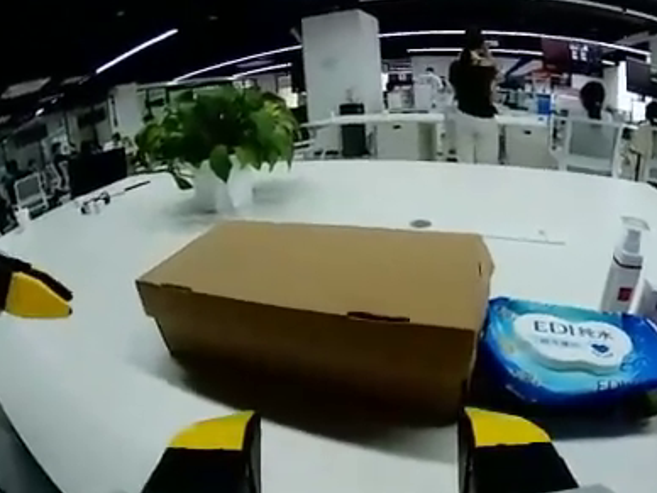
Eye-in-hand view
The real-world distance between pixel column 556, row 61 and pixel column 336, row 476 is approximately 3287 mm.
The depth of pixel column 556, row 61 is 2263 mm.
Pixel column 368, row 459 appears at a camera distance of 211 mm.
